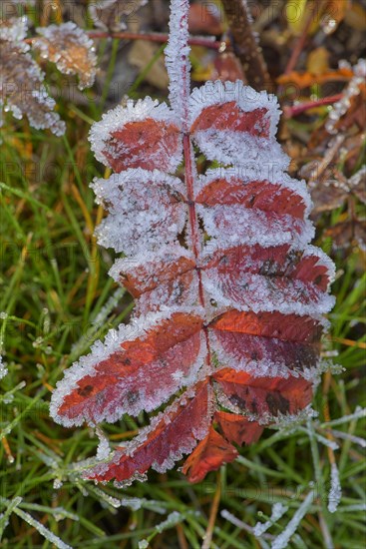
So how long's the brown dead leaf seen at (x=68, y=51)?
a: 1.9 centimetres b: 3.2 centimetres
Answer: a
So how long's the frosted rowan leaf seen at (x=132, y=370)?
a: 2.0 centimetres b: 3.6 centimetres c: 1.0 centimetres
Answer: b
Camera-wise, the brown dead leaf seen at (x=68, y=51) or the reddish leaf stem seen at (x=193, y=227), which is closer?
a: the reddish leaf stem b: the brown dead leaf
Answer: a
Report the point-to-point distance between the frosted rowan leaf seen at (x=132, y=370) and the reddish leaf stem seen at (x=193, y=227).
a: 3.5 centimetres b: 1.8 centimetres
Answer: a
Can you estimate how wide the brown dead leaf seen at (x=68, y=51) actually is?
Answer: 1.1 centimetres
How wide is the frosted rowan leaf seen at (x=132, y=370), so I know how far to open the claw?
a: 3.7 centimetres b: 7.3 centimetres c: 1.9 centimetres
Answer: c
